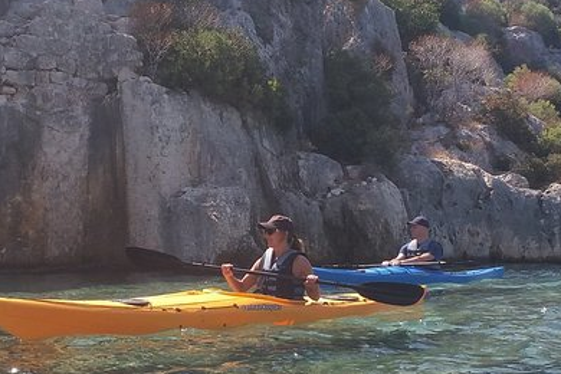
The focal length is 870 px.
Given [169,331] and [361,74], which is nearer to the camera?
[169,331]

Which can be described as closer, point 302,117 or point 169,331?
point 169,331

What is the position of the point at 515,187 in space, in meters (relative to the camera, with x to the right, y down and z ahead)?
(5.92, 0.02, 22.16)

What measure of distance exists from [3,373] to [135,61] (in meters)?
10.4

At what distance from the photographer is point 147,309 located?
27.1 ft

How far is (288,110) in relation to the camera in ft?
64.4

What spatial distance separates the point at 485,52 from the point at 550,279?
16478mm

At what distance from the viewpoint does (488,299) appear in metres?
13.2

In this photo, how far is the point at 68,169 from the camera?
15662 mm

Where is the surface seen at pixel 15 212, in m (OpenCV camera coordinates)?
(-4.66, 0.44, 15.25)

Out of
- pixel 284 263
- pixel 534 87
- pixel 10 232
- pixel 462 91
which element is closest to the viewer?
pixel 284 263

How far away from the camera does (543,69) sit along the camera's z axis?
123 ft

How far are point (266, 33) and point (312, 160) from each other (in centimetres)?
368

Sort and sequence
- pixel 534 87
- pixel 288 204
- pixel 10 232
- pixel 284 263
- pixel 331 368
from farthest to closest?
pixel 534 87, pixel 288 204, pixel 10 232, pixel 284 263, pixel 331 368

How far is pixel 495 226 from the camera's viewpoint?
70.4 ft

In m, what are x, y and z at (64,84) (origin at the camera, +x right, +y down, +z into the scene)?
(-3.93, -1.87, 15.83)

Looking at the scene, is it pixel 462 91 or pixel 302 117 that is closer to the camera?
pixel 302 117

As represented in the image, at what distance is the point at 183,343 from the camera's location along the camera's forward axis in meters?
8.35

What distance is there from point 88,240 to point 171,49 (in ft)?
13.4

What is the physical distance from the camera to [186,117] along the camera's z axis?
16.7 meters

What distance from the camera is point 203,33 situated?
1761 cm

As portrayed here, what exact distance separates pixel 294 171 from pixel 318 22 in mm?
5436

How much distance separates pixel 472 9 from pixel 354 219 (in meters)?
22.3
